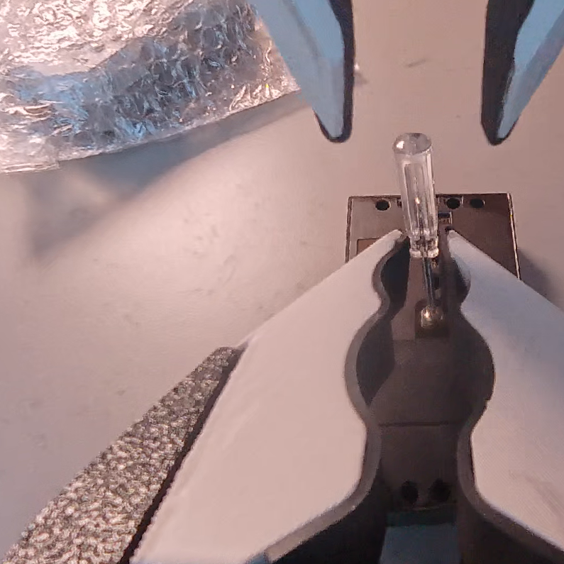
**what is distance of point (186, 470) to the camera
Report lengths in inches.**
3.1

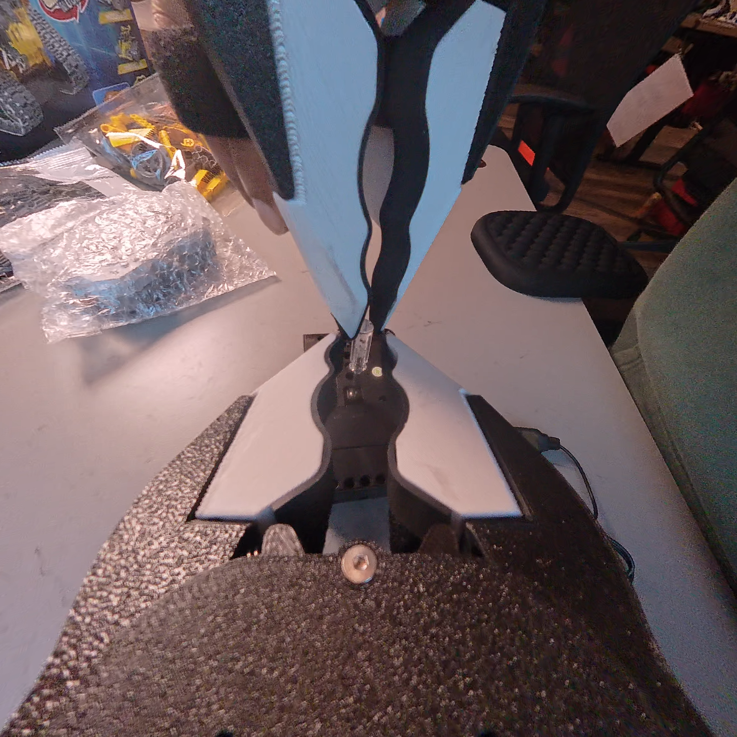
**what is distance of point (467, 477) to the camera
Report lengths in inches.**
2.8

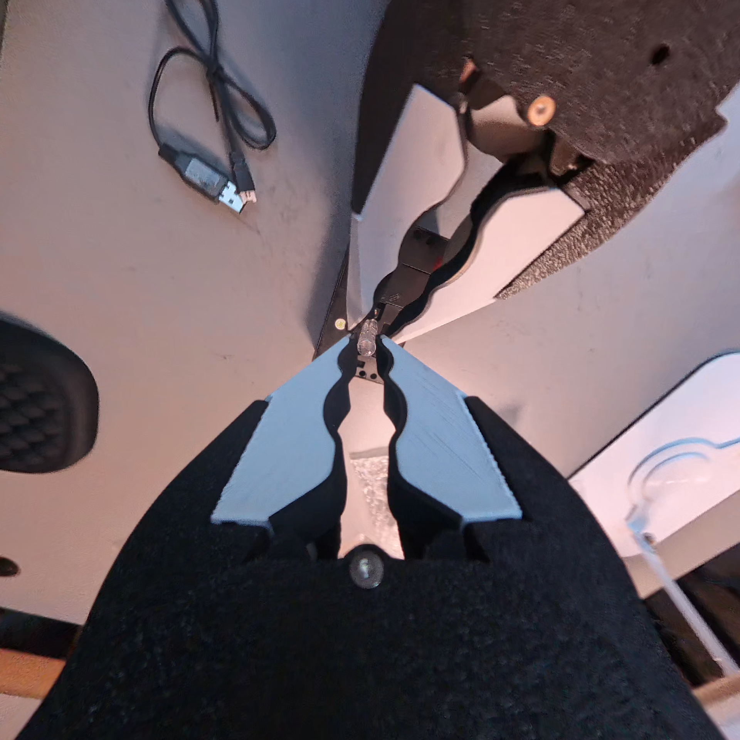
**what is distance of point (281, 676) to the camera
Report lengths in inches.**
1.6

